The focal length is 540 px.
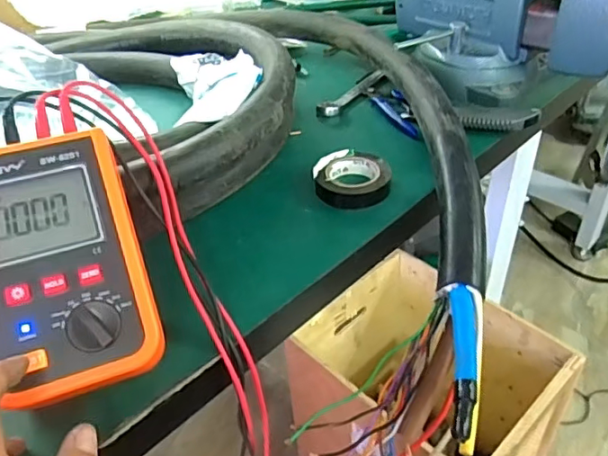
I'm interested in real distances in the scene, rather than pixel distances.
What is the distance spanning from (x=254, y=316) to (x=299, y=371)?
18.58 inches

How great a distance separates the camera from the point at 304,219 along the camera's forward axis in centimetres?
49.5

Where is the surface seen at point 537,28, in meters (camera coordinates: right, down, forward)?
(0.276, -0.236, 0.627)

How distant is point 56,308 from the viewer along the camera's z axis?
0.322 m

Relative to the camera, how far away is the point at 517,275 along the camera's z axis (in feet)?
5.296

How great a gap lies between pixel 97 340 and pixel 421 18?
1.922 feet

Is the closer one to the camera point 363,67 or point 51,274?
point 51,274

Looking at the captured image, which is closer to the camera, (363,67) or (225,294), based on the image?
(225,294)

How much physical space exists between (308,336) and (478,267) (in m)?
0.485

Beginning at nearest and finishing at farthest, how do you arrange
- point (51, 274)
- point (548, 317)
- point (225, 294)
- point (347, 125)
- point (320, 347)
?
point (51, 274) < point (225, 294) < point (347, 125) < point (320, 347) < point (548, 317)

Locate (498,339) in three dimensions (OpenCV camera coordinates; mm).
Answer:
(330, 189, 907)

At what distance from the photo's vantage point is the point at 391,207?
502 mm

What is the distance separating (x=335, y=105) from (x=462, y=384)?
0.385m

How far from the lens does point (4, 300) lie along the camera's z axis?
318 mm

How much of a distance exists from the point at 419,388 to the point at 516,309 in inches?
48.07

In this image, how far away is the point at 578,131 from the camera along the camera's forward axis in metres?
2.364

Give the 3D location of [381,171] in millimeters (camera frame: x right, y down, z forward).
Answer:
(75, -55, 520)

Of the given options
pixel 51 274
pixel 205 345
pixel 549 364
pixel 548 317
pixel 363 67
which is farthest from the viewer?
pixel 548 317

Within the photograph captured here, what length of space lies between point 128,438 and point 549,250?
1716 millimetres

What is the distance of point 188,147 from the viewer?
17.44 inches

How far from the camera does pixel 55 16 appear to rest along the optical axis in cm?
84.3

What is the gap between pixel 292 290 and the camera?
0.437 m

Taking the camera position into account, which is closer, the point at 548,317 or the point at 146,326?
the point at 146,326
